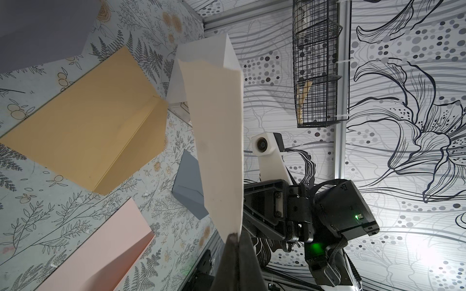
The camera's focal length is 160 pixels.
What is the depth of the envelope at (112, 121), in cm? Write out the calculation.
Real span ≈ 21.9 cm
Opposite edges: (49, 169), (155, 90)
Span in the image = √((155 − 49)² + (169 − 90)²) = 132 px
Depth = focal length × real span ÷ span in the image = 160 × 21.9 ÷ 132 = 26.5 cm
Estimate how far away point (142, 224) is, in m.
0.334
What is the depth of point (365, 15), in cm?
48.4
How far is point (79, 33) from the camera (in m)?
0.238
